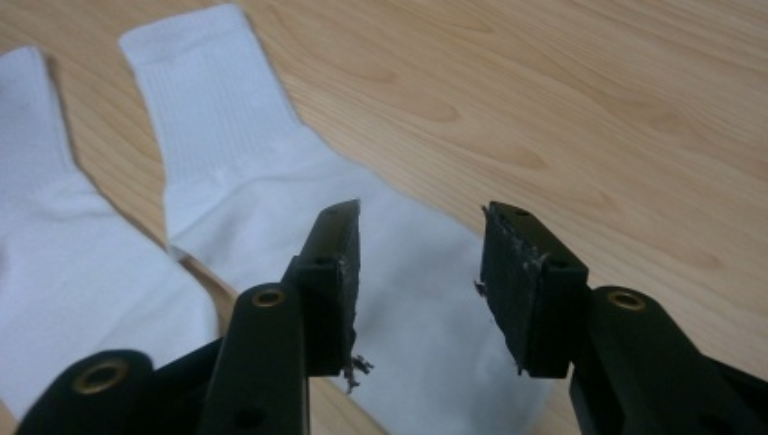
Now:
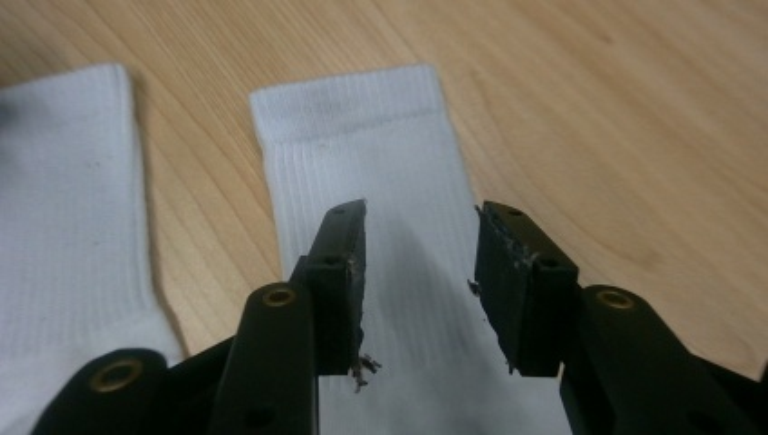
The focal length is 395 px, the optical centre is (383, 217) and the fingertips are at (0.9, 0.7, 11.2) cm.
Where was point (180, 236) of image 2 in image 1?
[90, 136]
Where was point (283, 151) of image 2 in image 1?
[147, 69]
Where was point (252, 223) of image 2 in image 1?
[136, 116]
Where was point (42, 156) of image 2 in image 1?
out of view
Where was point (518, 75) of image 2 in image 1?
out of view
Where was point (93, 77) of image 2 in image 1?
[17, 56]
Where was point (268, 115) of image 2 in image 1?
[132, 48]
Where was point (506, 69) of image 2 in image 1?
out of view
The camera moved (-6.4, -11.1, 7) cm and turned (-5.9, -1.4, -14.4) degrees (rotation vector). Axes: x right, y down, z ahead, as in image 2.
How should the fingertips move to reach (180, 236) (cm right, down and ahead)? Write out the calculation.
Same point in image 1: (90, 136)
Lens distortion: small
Without the rotation = (90, 136) rotated by (5.9, 1.4, 14.4) degrees = (129, 23)
Parallax in y = 23 - 236 = -213 px
Pixels from centre = 23 - 217 = -194 px
Depth = (focal length × move down - pixels from centre × move ahead) / parallax = (395 × (-11.1) - (-194) × 7) / (-213) = (-4384.5 - (-1358)) / (-213) = -3026.5 / (-213) = 14.2 cm
Right of the camera = (x - centre x) × depth / focal length = (180 - 383) × 14.2 / 395 = -7.3 cm
Down from the camera = (y - centre y) × depth / focal length = (236 - 217) × 14.2 / 395 = 0.7 cm
Offset = (right, down, depth) - fingertips = (-7.3, 0.7, 14.2) - (0.9, 0.7, 11.2) = (-8.2, 0.0, 3.0) cm
Between the fingers? no
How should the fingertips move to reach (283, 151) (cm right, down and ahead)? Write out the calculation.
Same point in image 1: (147, 69)
Lens distortion: small
Without the rotation = (147, 69) rotated by (5.9, 1.4, 14.4) degrees = (199, -33)
Parallax in y = -33 - 151 = -184 px
Pixels from centre = -33 - 217 = -250 px
Depth = (focal length × move down - pixels from centre × move ahead) / parallax = (395 × (-11.1) - (-250) × 7) / (-184) = (-4384.5 - (-1750)) / (-184) = -2634.5 / (-184) = 14.3 cm
Right of the camera = (x - centre x) × depth / focal length = (283 - 383) × 14.3 / 395 = -3.6 cm
Down from the camera = (y - centre y) × depth / focal length = (151 - 217) × 14.3 / 395 = -2.4 cm
Offset = (right, down, depth) - fingertips = (-3.6, -2.4, 14.3) - (0.9, 0.7, 11.2) = (-4.5, -3.1, 3.1) cm
Between the fingers? no
